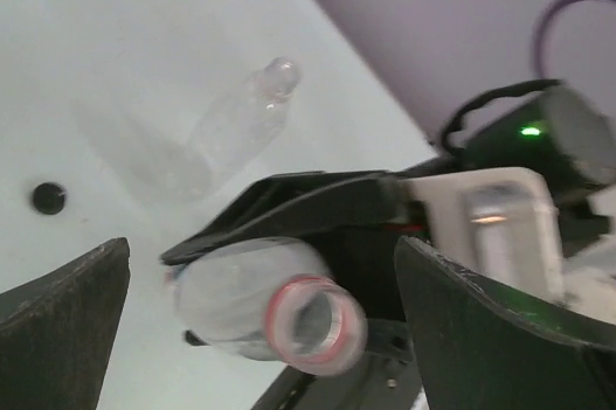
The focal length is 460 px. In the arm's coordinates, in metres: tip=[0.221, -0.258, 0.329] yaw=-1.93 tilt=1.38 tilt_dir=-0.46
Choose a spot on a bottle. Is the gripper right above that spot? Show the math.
Bottle: pixel (295, 328)
Going straight down, the gripper lands at: (97, 363)
Error right in the picture ~ 0.026 m
Error up in the picture ~ -0.019 m (measured parallel to the ground, though from here the point appears above the landing spot)
Picture right, in the arm's axes = (cos(yaw), sin(yaw)) = (cos(-1.93), sin(-1.93)) = (-0.352, -0.936)
Picture up, in the arm's axes = (-sin(yaw), cos(yaw)) = (0.936, -0.352)
Move = error right * picture right + error up * picture up = 0.026 * (-0.352, -0.936) + (-0.019) * (0.936, -0.352) = (-0.027, -0.018) m
Goal = tip + move = (0.221, -0.258) + (-0.027, -0.018) = (0.194, -0.276) m
Distance to move = sqrt((-0.027)**2 + (-0.018)**2) = 0.032 m
Lined up (within 0.02 m)? 0.032 >= 0.02, so no
